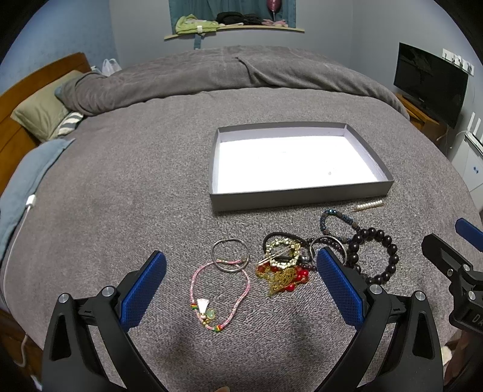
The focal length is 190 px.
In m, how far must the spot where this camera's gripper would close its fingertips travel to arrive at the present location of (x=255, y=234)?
0.101

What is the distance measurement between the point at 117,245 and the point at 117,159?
26.2cm

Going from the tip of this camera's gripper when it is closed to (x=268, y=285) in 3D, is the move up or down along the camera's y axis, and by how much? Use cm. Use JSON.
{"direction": "down", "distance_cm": 5.7}

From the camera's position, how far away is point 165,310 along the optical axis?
0.165 meters

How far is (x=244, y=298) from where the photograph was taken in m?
0.174

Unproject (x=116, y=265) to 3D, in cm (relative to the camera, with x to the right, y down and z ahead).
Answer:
(-17.4, 9.2, 20.4)

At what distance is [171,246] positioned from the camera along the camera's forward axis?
225mm

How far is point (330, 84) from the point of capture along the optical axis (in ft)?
1.957

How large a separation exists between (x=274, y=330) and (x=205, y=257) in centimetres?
11.6

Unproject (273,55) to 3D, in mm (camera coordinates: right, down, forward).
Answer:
(170, -757, 758)

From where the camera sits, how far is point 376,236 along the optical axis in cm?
19.9

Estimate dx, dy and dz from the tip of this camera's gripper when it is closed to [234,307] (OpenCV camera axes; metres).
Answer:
(-0.007, 0.074, 0.033)

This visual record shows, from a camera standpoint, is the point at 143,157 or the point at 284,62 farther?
the point at 284,62

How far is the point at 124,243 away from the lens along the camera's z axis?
0.752 feet

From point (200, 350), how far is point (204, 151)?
1.108ft

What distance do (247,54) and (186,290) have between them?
1129 millimetres

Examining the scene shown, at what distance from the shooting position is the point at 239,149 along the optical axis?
1.153ft

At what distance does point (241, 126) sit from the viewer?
35.4 cm

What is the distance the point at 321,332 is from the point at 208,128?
0.456 m

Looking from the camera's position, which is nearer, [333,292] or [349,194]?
[333,292]

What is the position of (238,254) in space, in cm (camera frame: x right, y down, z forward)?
(-0.4, 6.5, 21.4)

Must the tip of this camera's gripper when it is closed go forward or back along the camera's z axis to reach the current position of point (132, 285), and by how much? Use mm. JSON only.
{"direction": "back", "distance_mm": 60}

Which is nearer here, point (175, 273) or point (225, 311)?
point (225, 311)

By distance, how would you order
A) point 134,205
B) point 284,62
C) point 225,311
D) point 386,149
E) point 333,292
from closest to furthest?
point 333,292 < point 225,311 < point 134,205 < point 386,149 < point 284,62

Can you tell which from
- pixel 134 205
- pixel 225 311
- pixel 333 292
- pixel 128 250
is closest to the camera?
pixel 333 292

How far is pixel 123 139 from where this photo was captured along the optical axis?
0.449 meters

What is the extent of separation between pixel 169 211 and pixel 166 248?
67 millimetres
